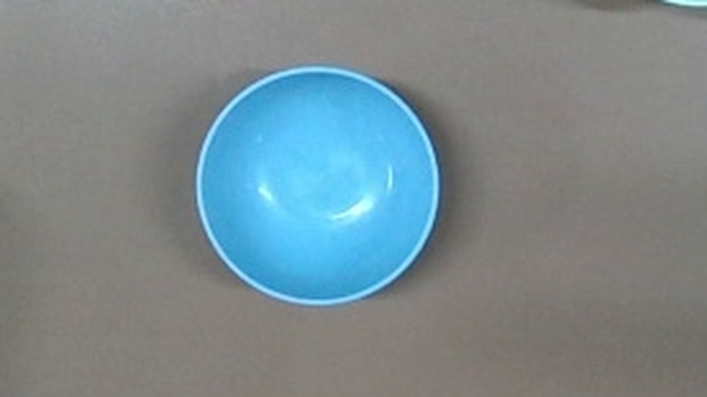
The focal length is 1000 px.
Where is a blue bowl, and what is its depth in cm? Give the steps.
Location: (316, 185)
Edges: (195, 185), (441, 185)
Size in the image = 441 − 195 = 246 px
Actual size ≈ 13.9 cm
Distance from the camera = focal length × actual size ÷ size in the image = 1000 × 13.9 ÷ 246 = 56.5 cm
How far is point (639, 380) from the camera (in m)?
0.621
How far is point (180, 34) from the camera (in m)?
0.599
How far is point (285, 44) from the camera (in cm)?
59.9
